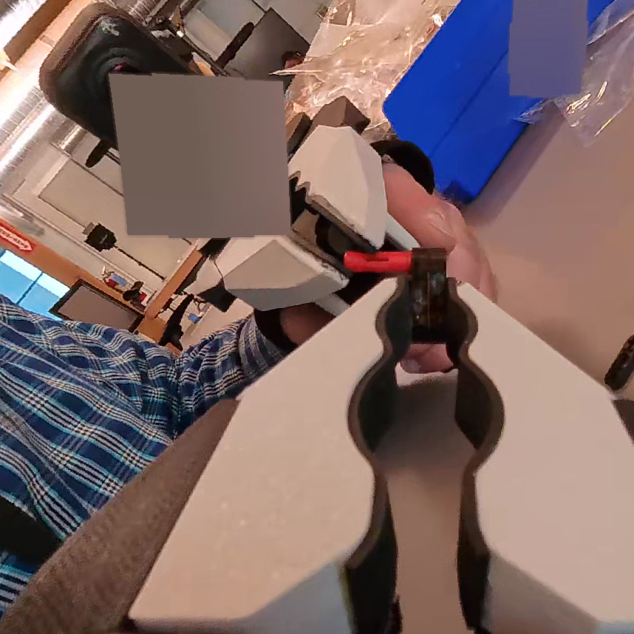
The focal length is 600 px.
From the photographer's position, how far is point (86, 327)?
0.444 meters

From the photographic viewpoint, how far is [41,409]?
0.320 metres

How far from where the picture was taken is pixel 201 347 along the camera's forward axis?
45.0 centimetres

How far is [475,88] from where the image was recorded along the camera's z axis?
1.455ft

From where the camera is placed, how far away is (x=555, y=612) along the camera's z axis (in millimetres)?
60

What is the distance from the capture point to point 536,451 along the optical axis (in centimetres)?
8.0

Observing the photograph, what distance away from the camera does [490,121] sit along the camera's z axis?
0.453 m

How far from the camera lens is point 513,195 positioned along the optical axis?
1.330ft
